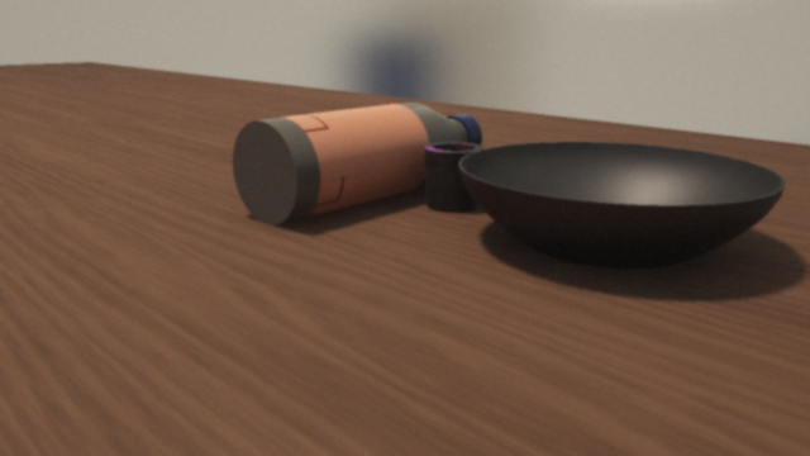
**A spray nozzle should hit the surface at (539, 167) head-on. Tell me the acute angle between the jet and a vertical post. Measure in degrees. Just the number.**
54

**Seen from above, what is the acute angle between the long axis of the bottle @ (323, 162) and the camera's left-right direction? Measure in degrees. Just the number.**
48

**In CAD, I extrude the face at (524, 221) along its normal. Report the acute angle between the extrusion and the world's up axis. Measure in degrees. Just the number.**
53

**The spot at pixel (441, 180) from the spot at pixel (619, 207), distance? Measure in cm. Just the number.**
13.6

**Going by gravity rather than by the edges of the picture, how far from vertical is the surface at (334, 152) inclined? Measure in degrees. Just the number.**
23

